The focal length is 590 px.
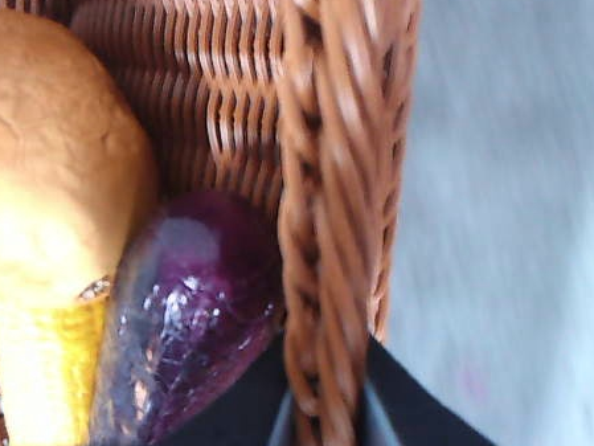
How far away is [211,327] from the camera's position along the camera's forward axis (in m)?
0.139

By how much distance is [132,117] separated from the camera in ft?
0.572

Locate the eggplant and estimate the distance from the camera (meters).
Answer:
(183, 316), 0.139 meters

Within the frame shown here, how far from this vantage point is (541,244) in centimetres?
18.4

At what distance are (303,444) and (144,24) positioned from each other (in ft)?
0.446

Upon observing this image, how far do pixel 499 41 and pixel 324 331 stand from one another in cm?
12.0

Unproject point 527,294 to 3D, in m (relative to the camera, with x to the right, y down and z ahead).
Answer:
(0.074, 0.023, 0.190)

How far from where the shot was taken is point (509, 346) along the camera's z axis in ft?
0.643

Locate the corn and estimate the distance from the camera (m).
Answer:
[42, 369], 0.179 m

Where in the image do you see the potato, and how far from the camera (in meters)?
(24, 156), 0.151 meters

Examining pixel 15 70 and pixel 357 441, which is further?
pixel 15 70

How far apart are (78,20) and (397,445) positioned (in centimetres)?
17.7

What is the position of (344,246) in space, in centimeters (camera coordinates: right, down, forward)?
(0.8, 0.4, 9.4)

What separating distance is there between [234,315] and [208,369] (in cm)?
1.5

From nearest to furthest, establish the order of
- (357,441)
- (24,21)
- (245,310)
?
(357,441) → (245,310) → (24,21)

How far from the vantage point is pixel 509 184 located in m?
0.184

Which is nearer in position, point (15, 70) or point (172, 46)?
point (15, 70)

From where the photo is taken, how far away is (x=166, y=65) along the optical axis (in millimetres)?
179

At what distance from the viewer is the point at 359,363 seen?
0.100 m

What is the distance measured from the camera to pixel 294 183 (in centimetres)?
9.5
